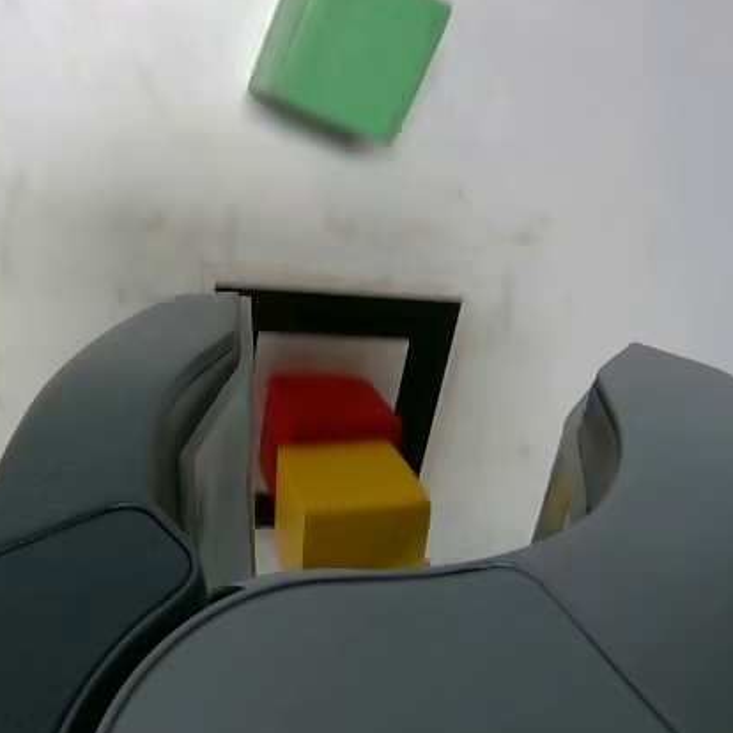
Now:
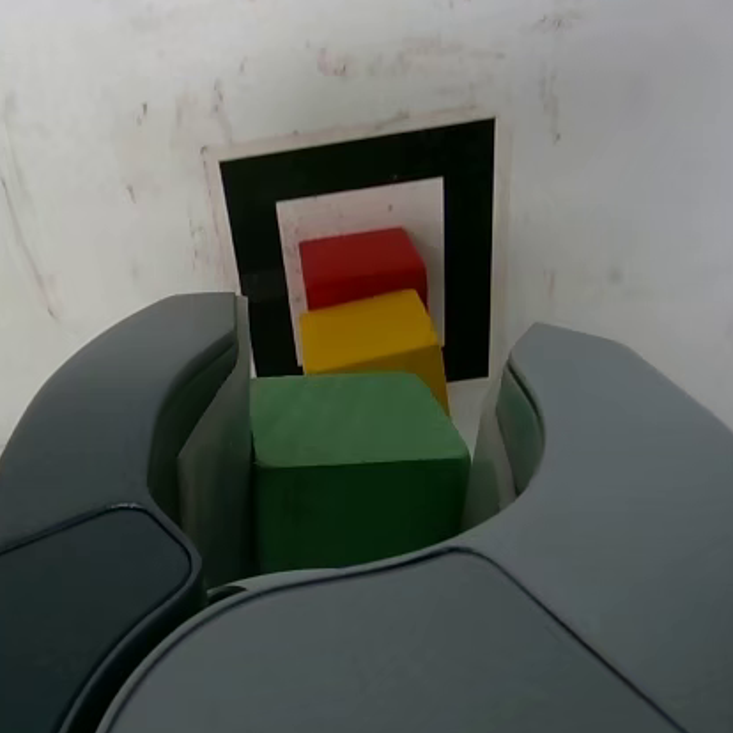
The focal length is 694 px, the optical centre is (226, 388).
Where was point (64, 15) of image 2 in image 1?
[104, 112]
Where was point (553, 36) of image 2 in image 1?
[519, 246]
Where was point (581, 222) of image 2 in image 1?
[509, 403]
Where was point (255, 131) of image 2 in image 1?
[256, 265]
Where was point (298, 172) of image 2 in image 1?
[285, 310]
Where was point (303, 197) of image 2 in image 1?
[285, 333]
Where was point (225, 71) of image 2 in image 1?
[244, 204]
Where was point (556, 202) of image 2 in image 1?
[494, 382]
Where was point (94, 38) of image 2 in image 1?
[127, 141]
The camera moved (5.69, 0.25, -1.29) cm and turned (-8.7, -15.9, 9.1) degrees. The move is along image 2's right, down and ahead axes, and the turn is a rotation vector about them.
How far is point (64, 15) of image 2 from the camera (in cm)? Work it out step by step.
Match in image 1: (104, 112)
Lens distortion: small
Corrected for the turn = (104, 112) rotated by (8.7, 15.9, -9.1) degrees = (243, -3)
Parallax in x = 243 − 64 = 179 px
Pixels from centre = 243 − 226 = 17 px
Depth = (focal length × move right − pixels from centre × move ahead) / parallax = (694 × 5.69 − 17 × (-1.29)) / 179 = (3948.86 − (-21.93)) / 179 = 3970.79 / 179 = 22.2 cm
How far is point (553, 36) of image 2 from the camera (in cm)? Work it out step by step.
Match in image 1: (519, 246)
Lens distortion: small
Corrected for the turn = (519, 246) rotated by (8.7, 15.9, -9.1) degrees = (765, 20)
Parallax in x = 765 − 553 = 212 px
Pixels from centre = 765 − 226 = 539 px
Depth = (focal length × move right − pixels from centre × move ahead) / parallax = (694 × 5.69 − 539 × (-1.29)) / 212 = (3948.86 − (-695.31)) / 212 = 4644.17 / 212 = 21.9 cm
